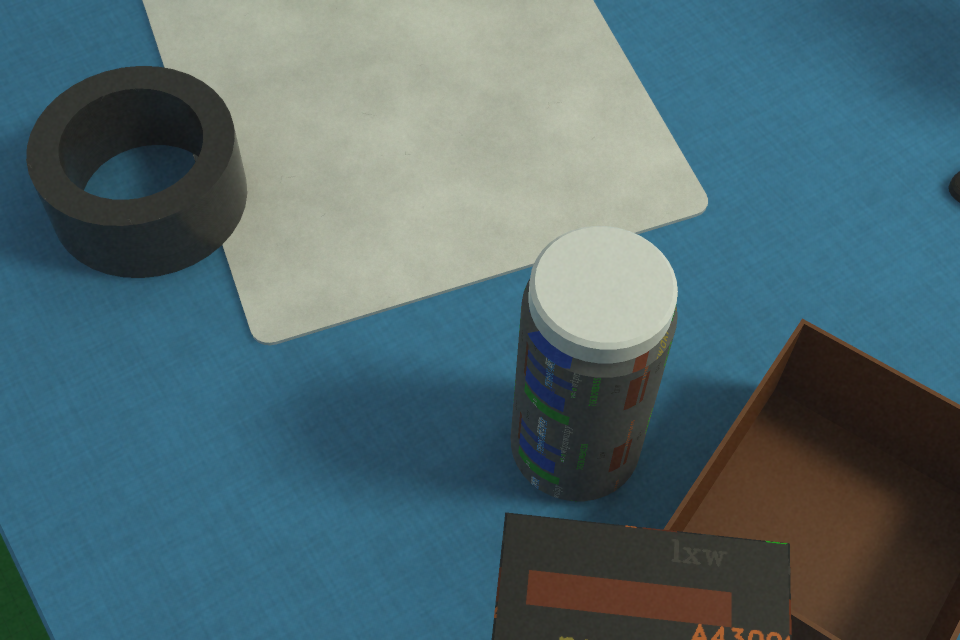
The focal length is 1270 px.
Operator: Depth reading at the jar located at 590,360 in inches?
Robot: 19.9 inches from the camera.
Operator: What depth does the camera see the surface at 927,351 at in inches?
Robot: Its depth is about 26.5 inches.
Operator: What's the distance to the surface at 53,20 from the camera position in inches?
Robot: Roughly 31.0 inches.
Operator: Where along the depth axis is the surface at 679,97, counting from the camera in inches?
Robot: Maybe 30.0 inches.
Operator: The surface at 572,243 is it farther from camera than the surface at 870,290? Write 1 for yes and 0 for no.
Robot: 0
